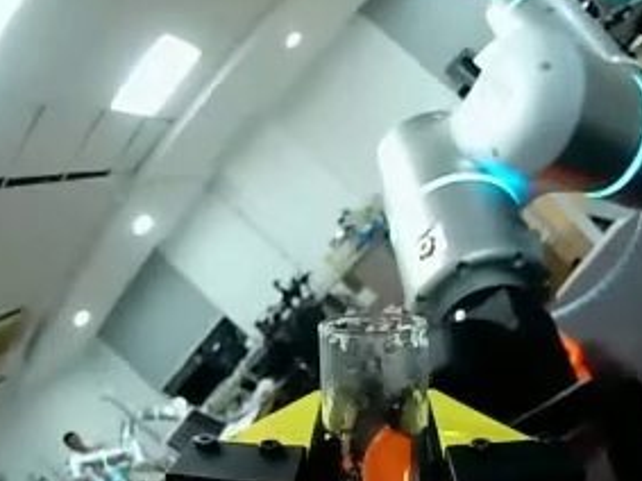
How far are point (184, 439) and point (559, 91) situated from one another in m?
2.34

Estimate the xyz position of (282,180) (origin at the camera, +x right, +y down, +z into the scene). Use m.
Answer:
(-0.426, -0.654, 5.259)

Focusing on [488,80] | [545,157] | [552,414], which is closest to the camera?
[552,414]

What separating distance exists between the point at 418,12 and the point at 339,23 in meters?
0.90

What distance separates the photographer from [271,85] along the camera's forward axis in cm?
480.7

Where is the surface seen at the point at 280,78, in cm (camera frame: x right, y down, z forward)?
(-44.6, -167.6, 481.2)

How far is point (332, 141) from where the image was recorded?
5119mm

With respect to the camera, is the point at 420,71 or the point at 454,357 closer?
the point at 454,357

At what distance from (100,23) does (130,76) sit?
0.63 metres

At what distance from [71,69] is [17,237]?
4.371 feet

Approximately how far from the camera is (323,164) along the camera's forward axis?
16.943 feet

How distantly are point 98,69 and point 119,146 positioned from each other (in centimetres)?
98.0

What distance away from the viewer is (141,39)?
255.6 centimetres

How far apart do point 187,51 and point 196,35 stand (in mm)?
127

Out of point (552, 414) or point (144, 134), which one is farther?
point (144, 134)

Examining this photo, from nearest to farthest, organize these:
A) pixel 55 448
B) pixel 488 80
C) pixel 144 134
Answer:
pixel 488 80 < pixel 144 134 < pixel 55 448

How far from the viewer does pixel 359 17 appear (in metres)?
4.93

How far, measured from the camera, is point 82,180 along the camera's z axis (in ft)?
10.45

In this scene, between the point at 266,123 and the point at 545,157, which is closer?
the point at 545,157

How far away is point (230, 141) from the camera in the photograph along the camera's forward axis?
514.4 cm

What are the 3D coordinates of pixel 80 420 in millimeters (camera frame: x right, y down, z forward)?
(-2811, 2086, 4811)

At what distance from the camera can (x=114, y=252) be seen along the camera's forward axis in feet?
14.82

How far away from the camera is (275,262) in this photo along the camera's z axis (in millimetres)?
5448
